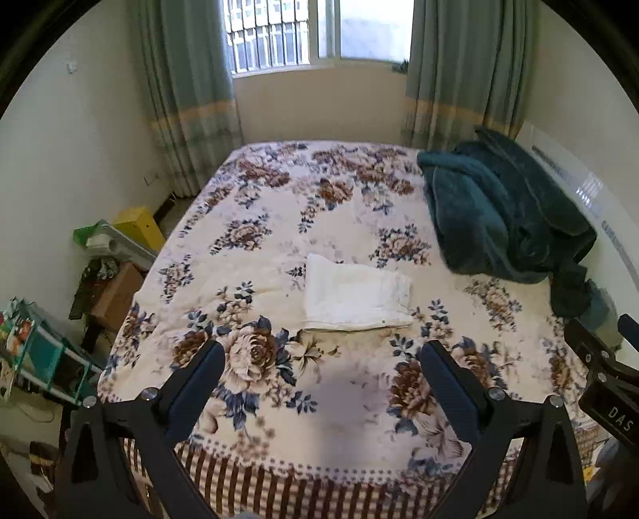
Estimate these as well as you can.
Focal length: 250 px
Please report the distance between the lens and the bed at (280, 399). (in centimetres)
49.0 centimetres
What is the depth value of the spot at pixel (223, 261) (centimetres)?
75.0 centimetres
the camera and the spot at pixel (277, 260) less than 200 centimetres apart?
Yep
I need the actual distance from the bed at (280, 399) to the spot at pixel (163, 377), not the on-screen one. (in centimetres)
32.6 centimetres
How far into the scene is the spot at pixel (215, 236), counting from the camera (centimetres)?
83.1 centimetres
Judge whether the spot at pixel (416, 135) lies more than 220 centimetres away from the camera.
Nope
